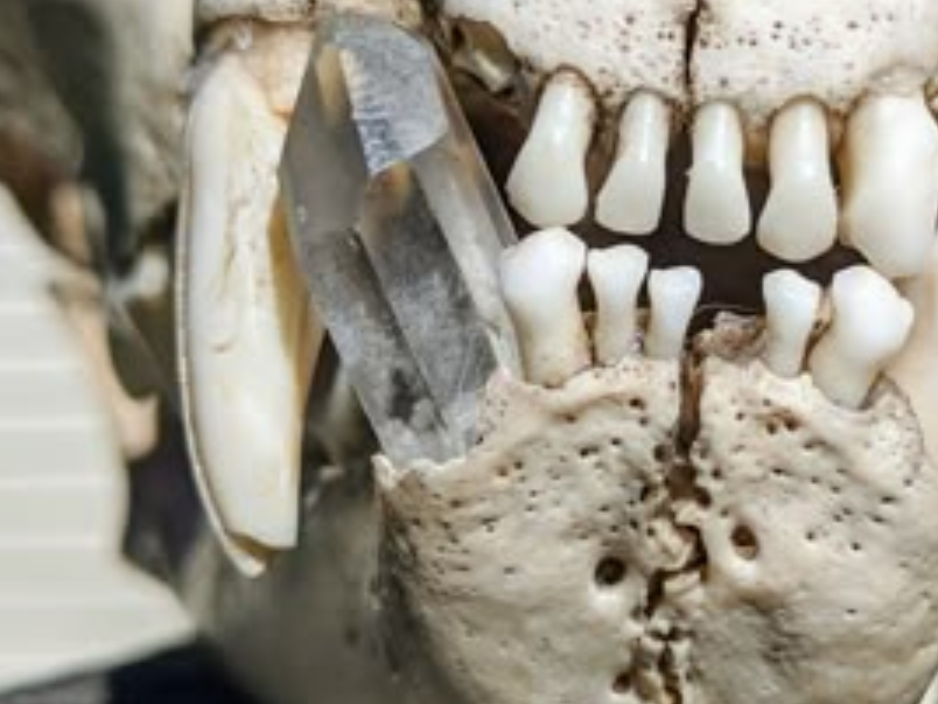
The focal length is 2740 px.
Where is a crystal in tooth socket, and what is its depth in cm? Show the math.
Position in the image: (397, 236)
Opposite edges: (355, 15), (442, 460)
Span in pixels = √((442 − 355)² + (460 − 15)²) = 453 px
True span ≈ 3.0 cm
Distance from the camera = focal length × true span ÷ span in pixels = 2740 × 3.0 ÷ 453 = 18.1 cm
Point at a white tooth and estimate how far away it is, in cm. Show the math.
Position in the image: (243, 320)
Opposite edges: (225, 57), (253, 572)
Span in pixels = √((253 − 225)² + (572 − 57)²) = 516 px
True span ≈ 3.5 cm
Distance from the camera = focal length × true span ÷ span in pixels = 2740 × 3.5 ÷ 516 = 18.6 cm
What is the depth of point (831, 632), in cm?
17.4
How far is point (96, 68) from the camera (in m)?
0.224
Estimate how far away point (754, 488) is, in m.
0.172
